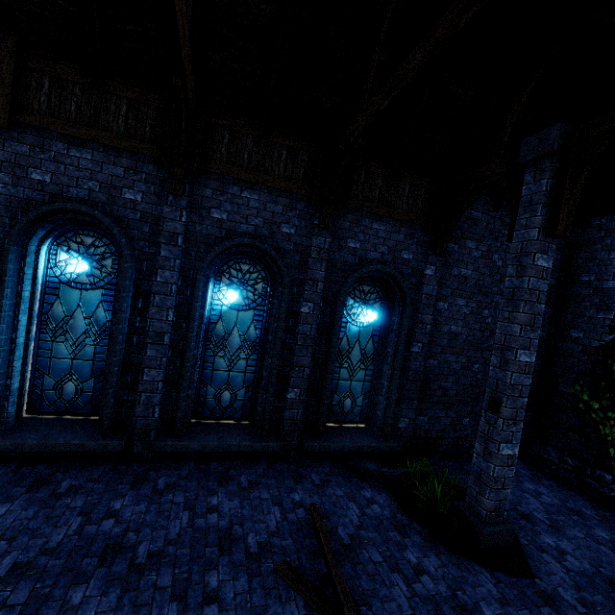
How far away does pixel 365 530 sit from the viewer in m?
5.23

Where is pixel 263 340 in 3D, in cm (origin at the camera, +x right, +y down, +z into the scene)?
(-100, 76, 705)

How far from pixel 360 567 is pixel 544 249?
5668 mm

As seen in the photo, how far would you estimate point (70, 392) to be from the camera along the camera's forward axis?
605cm

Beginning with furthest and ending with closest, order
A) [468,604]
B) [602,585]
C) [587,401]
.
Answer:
1. [587,401]
2. [602,585]
3. [468,604]

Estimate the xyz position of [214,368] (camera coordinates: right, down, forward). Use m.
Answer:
(-2.05, 1.35, 6.79)

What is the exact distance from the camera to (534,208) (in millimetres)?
5043

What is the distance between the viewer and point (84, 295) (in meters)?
5.98

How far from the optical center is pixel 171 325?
6.10 m

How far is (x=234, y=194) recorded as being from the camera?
6234 millimetres

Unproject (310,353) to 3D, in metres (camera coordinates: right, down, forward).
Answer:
(0.08, 1.03, 6.91)

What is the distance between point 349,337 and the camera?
7.65 meters

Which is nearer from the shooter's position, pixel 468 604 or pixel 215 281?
pixel 468 604

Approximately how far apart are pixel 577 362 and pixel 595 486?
3.00 metres

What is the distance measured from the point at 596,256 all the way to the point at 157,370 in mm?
11252

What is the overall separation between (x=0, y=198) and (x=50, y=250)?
103 cm

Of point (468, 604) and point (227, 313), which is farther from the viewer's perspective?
point (227, 313)

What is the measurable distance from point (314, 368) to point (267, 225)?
3330 mm

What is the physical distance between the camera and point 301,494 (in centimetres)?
593

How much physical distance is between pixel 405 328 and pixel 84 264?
22.6 feet

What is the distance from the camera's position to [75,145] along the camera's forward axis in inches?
213

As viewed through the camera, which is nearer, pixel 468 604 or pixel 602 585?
pixel 468 604

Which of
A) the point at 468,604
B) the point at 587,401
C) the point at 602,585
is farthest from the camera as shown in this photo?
the point at 587,401
